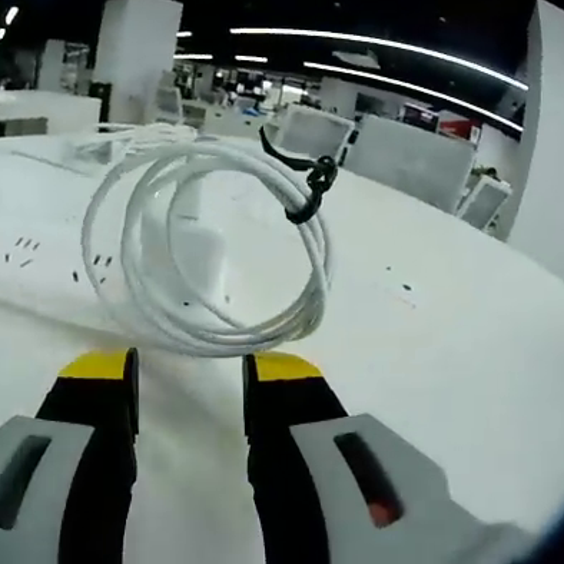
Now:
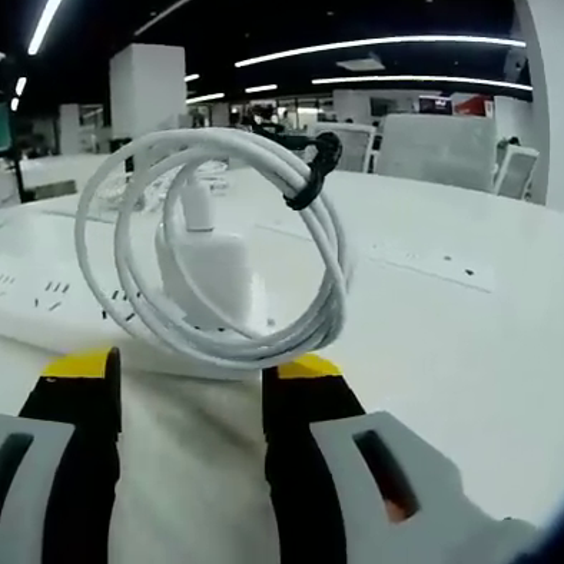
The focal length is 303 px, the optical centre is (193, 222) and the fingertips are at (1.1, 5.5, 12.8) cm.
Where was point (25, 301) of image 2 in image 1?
out of view
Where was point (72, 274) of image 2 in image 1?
[44, 231]
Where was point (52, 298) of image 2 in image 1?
[23, 255]
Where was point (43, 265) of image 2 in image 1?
[13, 216]
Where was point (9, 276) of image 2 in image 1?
out of view
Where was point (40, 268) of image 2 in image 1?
[11, 219]
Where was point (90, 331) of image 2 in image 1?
[62, 293]
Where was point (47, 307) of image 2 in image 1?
[18, 263]
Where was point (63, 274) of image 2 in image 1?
[35, 230]
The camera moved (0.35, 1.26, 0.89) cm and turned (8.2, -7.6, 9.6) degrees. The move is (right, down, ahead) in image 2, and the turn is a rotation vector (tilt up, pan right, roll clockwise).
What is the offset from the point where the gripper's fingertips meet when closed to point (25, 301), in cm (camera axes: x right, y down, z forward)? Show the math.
Same point in image 1: out of view, so can't triangulate
Estimated depth ≈ 15.4 cm
Right of the camera ≈ -9.9 cm
Down from the camera ≈ 4.6 cm
Offset = (right, down, depth) − fingertips = (-9.9, 4.6, 15.4) − (1.1, 5.5, 12.8) = (-11.0, -0.9, 2.6) cm
Is that point where the fingertips would close? no
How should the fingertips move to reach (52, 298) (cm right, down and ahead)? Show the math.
Same point in image 1: (23, 255)
Lens distortion: too large to triangulate
Estimated depth ≈ 15.8 cm
Right of the camera ≈ -8.2 cm
Down from the camera ≈ 4.4 cm
Offset = (right, down, depth) − fingertips = (-8.2, 4.4, 15.8) − (1.1, 5.5, 12.8) = (-9.3, -1.1, 3.0) cm
Is that point where the fingertips would close? no
